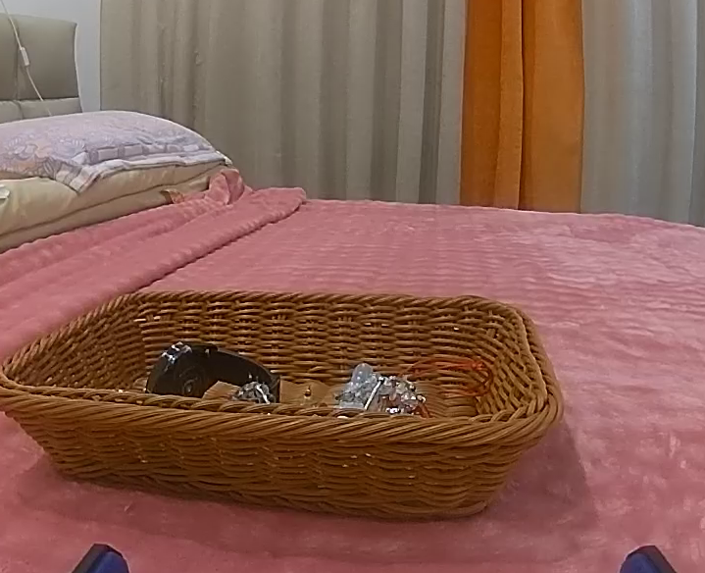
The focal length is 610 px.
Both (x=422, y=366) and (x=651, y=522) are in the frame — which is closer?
(x=651, y=522)

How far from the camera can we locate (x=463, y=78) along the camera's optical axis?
196.8 cm

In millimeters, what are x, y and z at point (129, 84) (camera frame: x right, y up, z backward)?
(-872, 822, -2196)

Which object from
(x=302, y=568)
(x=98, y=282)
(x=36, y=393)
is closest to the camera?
(x=302, y=568)

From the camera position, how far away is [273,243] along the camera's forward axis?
3.075 feet

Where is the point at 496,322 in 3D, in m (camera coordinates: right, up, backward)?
(0.092, -0.022, -0.381)

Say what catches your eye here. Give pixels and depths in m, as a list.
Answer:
- wicker basket (274, 455): 0.249 m
- black watch (200, 372): 0.319 m

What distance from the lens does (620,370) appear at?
0.424 meters

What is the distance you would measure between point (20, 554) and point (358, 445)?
0.163 meters

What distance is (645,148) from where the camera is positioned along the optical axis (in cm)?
190.8

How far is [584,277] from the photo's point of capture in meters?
0.731

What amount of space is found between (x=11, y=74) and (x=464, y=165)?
4.811 feet

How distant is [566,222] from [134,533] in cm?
118.8

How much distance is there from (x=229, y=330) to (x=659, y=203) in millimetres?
1950

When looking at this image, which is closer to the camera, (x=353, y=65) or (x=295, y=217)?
(x=295, y=217)

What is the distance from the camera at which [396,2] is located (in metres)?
1.941

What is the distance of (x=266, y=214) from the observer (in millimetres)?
1188

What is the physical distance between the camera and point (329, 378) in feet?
1.302
